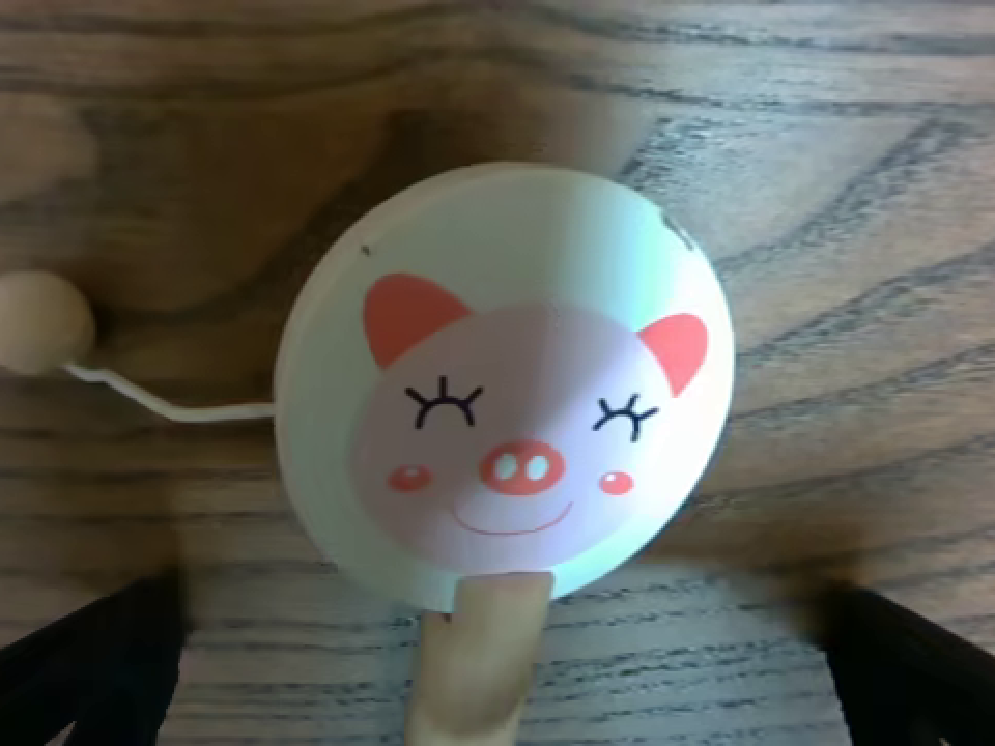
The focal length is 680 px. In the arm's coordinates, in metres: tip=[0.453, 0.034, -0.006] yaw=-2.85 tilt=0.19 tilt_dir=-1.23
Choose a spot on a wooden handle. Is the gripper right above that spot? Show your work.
Wooden handle: at (473, 674)
Where the gripper would land: (503, 612)
Offset right in the image: about -0.004 m
Offset up in the image: about 0.001 m
Image right, in the arm's axes = (cos(yaw), sin(yaw)) = (cos(-2.85), sin(-2.85)) = (-0.958, -0.287)
Image up, in the arm's axes = (-sin(yaw), cos(yaw)) = (0.287, -0.958)
Move = offset right * image right + offset up * image up = -0.004 * (-0.958, -0.287) + 0.001 * (0.287, -0.958) = (0.004, 0.000) m
Goal = tip + move = (0.453, 0.034) + (0.004, 0.000) = (0.457, 0.034) m
Distance to move = sqrt(0.004^2 + 0.000^2) = 0.004 m
Lined up (within 0.02 m)? 0.004 < 0.02, so yes
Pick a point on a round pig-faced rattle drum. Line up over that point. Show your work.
Round pig-faced rattle drum: at (508, 384)
Where the gripper would land: (503, 612)
Offset right in the image: about 0.000 m
Offset up in the image: about 0.039 m
Image right, in the arm's axes = (cos(yaw), sin(yaw)) = (cos(-2.85), sin(-2.85)) = (-0.958, -0.287)
Image up, in the arm's axes = (-sin(yaw), cos(yaw)) = (0.287, -0.958)
Move = offset right * image right + offset up * image up = 0.000 * (-0.958, -0.287) + 0.039 * (0.287, -0.958) = (0.011, -0.037) m
Goal = tip + move = (0.453, 0.034) + (0.011, -0.037) = (0.464, -0.003) m
Distance to move = sqrt(0.011^2 + (-0.037)^2) = 0.039 m
Lined up before moving (within 0.02 m)? 0.039 >= 0.02, so no
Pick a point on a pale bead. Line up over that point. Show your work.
Pale bead: at (32, 324)
Where the gripper would land: (503, 612)
Offset right in the image: about -0.058 m
Offset up in the image: about 0.041 m
Image right, in the arm's axes = (cos(yaw), sin(yaw)) = (cos(-2.85), sin(-2.85)) = (-0.958, -0.287)
Image up, in the arm's axes = (-sin(yaw), cos(yaw)) = (0.287, -0.958)
Move = offset right * image right + offset up * image up = -0.058 * (-0.958, -0.287) + 0.041 * (0.287, -0.958) = (0.067, -0.023) m
Goal = tip + move = (0.453, 0.034) + (0.067, -0.023) = (0.520, 0.011) m
Distance to move = sqrt(0.067^2 + (-0.023)^2) = 0.071 m
Lined up before moving (within 0.02 m)? 0.071 >= 0.02, so no
